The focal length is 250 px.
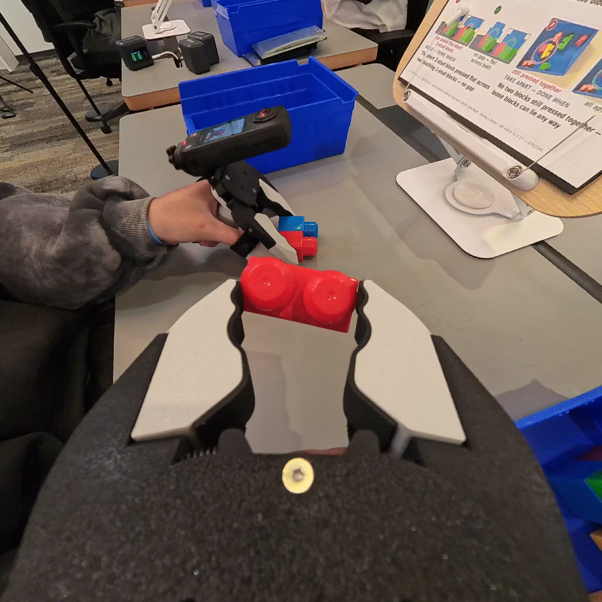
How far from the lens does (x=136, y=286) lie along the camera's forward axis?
0.36 meters

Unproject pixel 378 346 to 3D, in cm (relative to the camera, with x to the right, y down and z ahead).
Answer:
(2.6, 1.5, 8.5)

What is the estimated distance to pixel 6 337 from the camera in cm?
28.0

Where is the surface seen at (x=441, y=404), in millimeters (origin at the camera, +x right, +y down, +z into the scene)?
(37, 27, 67)

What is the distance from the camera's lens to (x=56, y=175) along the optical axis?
6.020 ft

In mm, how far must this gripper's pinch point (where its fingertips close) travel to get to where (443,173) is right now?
463

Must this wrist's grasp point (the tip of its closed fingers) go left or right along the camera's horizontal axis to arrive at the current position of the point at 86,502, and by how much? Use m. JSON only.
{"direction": "left", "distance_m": 0.041}

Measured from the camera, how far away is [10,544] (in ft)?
0.79

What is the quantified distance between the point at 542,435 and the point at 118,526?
33.9 centimetres

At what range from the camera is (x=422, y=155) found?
497 mm

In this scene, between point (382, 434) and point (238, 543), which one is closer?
point (238, 543)

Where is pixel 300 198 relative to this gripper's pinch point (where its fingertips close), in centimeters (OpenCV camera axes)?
(0.0, -17.2, 30.4)

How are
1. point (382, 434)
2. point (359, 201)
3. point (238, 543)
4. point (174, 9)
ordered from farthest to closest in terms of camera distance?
1. point (174, 9)
2. point (359, 201)
3. point (382, 434)
4. point (238, 543)

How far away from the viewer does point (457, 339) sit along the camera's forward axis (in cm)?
29.6

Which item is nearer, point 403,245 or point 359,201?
point 403,245

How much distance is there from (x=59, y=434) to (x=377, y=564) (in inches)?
16.48

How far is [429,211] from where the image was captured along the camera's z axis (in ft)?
1.34

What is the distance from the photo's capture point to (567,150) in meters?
0.22

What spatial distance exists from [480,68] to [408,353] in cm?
37.8

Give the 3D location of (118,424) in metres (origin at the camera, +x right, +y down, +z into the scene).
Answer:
(-0.045, 0.030, 0.062)

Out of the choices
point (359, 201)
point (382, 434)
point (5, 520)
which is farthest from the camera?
point (359, 201)

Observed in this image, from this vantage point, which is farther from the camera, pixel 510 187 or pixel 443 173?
pixel 443 173

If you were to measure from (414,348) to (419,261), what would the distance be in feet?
1.03

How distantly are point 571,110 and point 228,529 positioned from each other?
37.3cm

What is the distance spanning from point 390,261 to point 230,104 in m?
0.49

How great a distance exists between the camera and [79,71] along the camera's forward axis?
173.1 centimetres

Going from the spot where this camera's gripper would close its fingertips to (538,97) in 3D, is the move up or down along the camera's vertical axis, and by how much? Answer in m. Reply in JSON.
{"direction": "up", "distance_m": 0.184}
